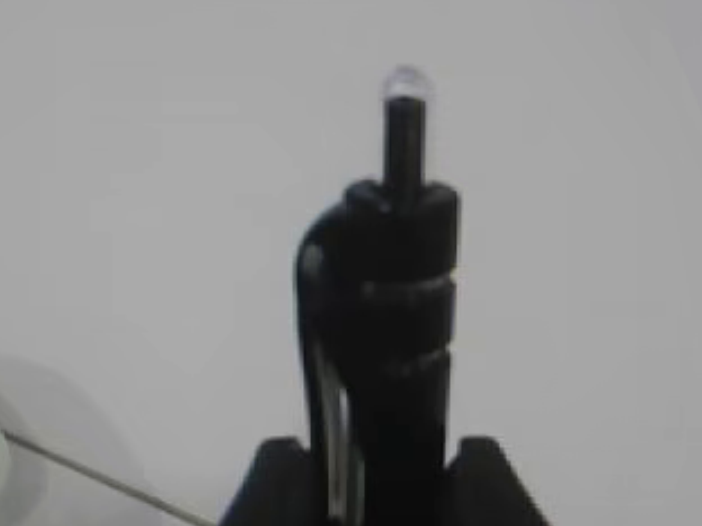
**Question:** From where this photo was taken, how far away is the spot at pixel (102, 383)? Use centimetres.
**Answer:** Around 42.3 cm.

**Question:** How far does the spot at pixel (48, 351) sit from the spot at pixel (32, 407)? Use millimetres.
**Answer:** Around 29 mm, point to point.

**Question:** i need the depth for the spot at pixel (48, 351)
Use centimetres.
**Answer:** Approximately 43.4 cm.

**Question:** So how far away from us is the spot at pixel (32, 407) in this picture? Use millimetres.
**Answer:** The depth is 412 mm.

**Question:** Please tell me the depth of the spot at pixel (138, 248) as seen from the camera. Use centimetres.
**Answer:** Depth: 48.5 cm.

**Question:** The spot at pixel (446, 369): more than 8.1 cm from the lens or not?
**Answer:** Yes

